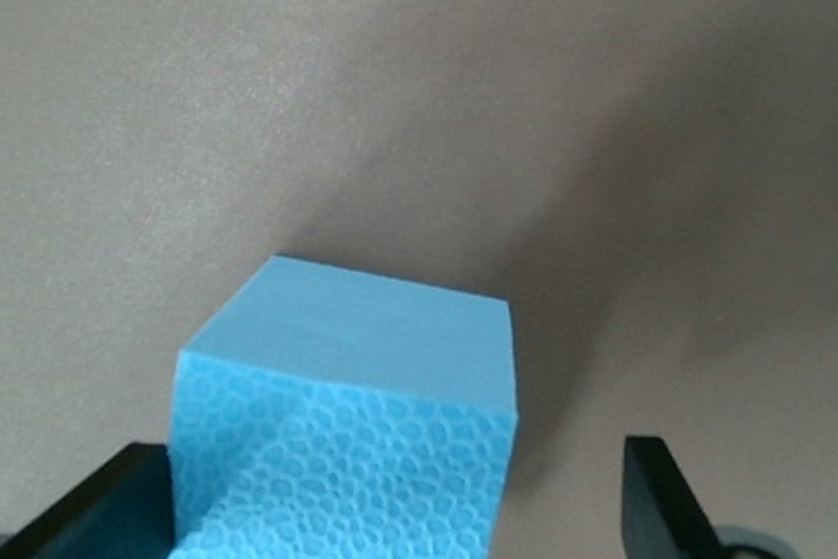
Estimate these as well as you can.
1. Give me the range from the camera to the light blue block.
Looks like 5.3 in.
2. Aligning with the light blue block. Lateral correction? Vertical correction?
0.3 in left and 0.7 in up, then it's aligned.
